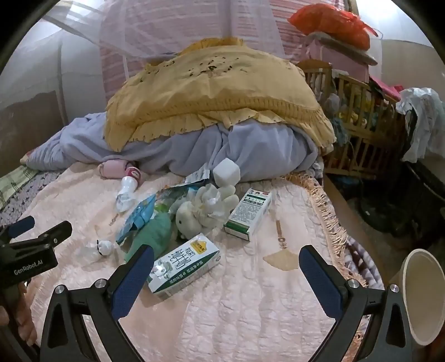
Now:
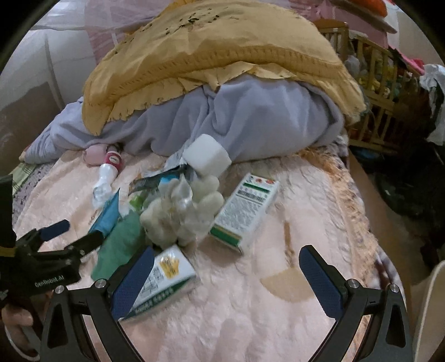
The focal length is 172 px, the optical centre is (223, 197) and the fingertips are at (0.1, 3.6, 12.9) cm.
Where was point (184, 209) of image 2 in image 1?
[214, 204]
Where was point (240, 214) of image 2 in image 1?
[247, 213]
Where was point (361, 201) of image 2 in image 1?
[332, 206]
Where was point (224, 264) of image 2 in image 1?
[235, 249]
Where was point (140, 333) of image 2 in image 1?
[167, 306]
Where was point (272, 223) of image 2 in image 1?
[267, 221]
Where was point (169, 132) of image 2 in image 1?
[188, 156]
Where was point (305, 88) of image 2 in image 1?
[291, 129]
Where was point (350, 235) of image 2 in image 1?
[324, 228]
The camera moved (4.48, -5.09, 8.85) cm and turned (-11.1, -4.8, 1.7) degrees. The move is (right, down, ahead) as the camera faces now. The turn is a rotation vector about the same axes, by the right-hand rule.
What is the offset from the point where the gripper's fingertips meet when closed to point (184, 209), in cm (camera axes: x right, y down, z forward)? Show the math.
Match in image 1: (214, 204)
Lens distortion: small
With the camera's turn undone = (214, 204) rotated by (11.1, 4.8, -1.7) degrees = (228, 171)
Parallax in x = 228 − 184 = 44 px
Pixels from centre = 228 − 223 = 5 px
Depth = (focal length × move right − pixels from centre × move ahead) ÷ parallax = (172 × 4.48 − 5 × 8.85) ÷ 44 = (770.56 − 44.25) ÷ 44 = 726.31 ÷ 44 = 16.5 cm
Right of the camera = (x − centre x) × depth ÷ focal length = (184 − 223) × 16.5 ÷ 172 = -3.7 cm
Down from the camera = (y − centre y) × depth ÷ focal length = (209 − 197) × 16.5 ÷ 172 = 1.2 cm
From the fingertips = (right, down, depth) − fingertips = (-3.7, 1.2, 16.5) − (0.1, 3.6, 12.9) = (-3.8, -2.4, 3.6) cm
Would the fingertips close on that exact spot? no
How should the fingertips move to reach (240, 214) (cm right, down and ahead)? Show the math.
Match in image 1: (247, 213)
Lens distortion: small
With the camera's turn undone = (247, 213) rotated by (11.1, 4.8, -1.7) degrees = (262, 179)
Parallax in y = 179 − 214 = -35 px
Pixels from centre = 179 − 197 = -18 px
Depth = (focal length × move down − pixels from centre × move ahead) ÷ parallax = (172 × (-5.09) − (-18) × 8.85) ÷ (-35) = (-875.48 − (-159.3)) ÷ (-35) = -716.18 ÷ (-35) = 20.5 cm
Right of the camera = (x − centre x) × depth ÷ focal length = (240 − 223) × 20.5 ÷ 172 = 2.0 cm
Down from the camera = (y − centre y) × depth ÷ focal length = (214 − 197) × 20.5 ÷ 172 = 2.0 cm
From the fingertips = (right, down, depth) − fingertips = (2.0, 2.0, 20.5) − (0.1, 3.6, 12.9) = (1.9, -1.6, 7.6) cm
Would the fingertips close on that exact spot? no
